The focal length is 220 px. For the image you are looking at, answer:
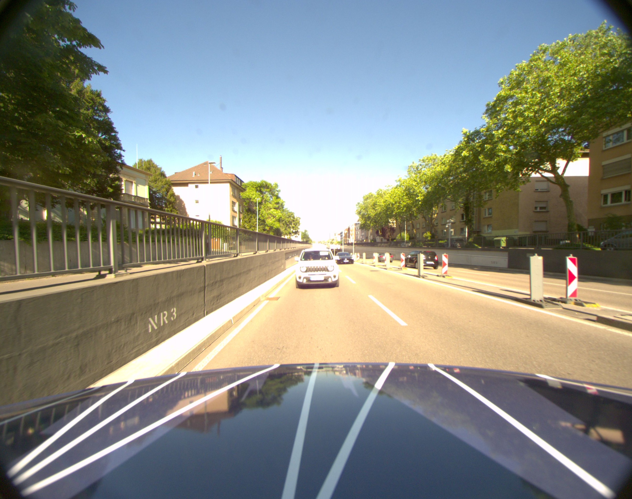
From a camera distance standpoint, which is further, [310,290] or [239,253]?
[310,290]

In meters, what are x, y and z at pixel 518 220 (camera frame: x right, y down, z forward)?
(28.03, -4.37, 30.86)

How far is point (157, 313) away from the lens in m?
3.37

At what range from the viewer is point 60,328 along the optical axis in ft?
6.83

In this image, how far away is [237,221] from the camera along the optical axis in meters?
44.3

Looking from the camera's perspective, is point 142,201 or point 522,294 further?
point 142,201

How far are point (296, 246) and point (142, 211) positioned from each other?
2001 cm

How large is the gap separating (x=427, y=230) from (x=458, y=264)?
37397 millimetres

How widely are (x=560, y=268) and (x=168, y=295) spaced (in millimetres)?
19033

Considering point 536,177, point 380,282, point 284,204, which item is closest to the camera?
point 380,282

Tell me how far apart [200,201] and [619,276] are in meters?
47.9

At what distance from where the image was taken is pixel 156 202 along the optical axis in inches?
1325

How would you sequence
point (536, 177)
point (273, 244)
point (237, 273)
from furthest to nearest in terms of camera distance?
point (536, 177) → point (273, 244) → point (237, 273)

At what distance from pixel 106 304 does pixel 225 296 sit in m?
3.39

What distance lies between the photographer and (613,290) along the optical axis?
339 inches

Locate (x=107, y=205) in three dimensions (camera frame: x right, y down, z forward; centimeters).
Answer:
(-1729, -387, 1826)

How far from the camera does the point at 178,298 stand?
3.87 m

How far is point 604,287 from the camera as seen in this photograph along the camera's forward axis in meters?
9.34

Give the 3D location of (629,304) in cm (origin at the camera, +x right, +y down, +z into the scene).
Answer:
(892, 150, 634)

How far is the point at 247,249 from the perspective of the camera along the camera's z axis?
8918 millimetres

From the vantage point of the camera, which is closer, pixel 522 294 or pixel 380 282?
pixel 522 294

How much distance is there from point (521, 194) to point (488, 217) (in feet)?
20.6

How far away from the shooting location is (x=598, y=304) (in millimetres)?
6226
